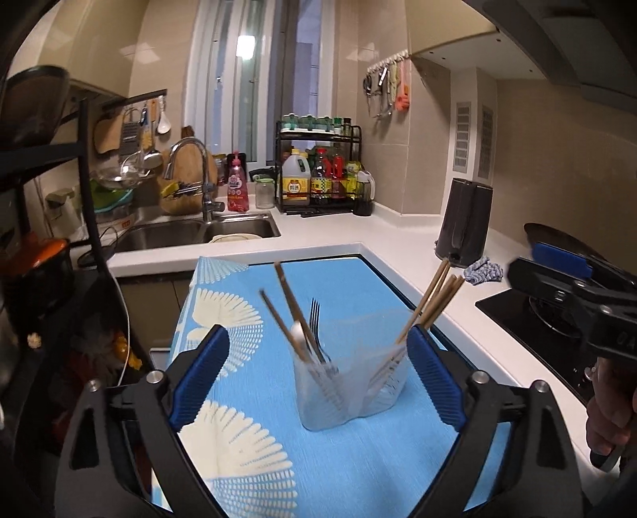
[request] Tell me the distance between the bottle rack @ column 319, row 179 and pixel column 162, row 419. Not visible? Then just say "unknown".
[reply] 107.0 centimeters
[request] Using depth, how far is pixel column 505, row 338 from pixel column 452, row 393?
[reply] 42.7 centimeters
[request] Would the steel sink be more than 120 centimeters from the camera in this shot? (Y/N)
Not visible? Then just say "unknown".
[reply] N
